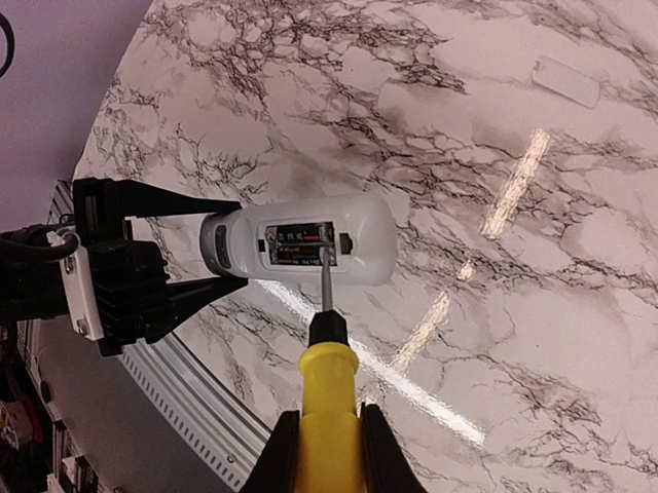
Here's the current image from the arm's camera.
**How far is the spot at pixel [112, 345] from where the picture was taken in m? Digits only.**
0.172

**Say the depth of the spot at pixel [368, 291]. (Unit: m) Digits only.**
0.302

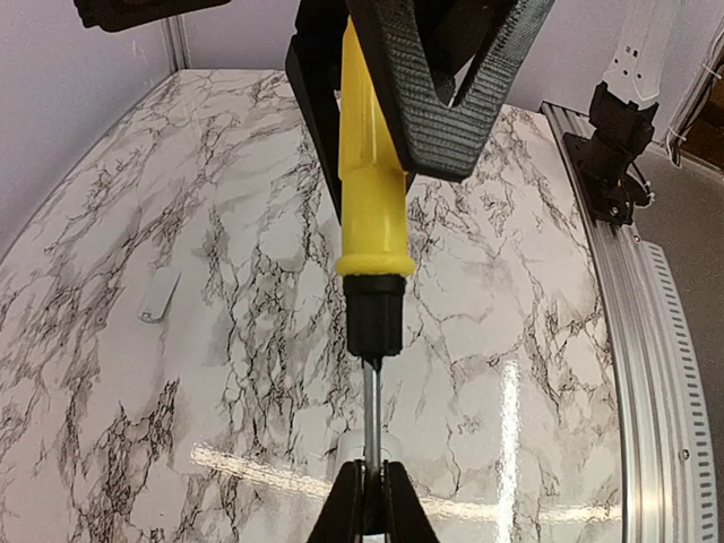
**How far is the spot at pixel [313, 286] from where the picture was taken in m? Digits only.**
0.341

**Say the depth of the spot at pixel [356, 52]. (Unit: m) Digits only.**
0.089

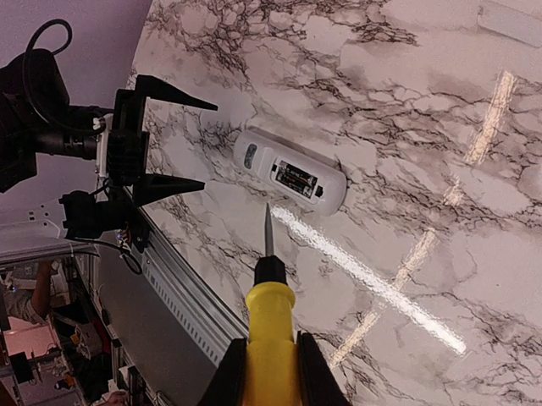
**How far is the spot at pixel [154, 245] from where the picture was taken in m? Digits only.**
0.515

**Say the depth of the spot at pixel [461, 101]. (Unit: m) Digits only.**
0.192

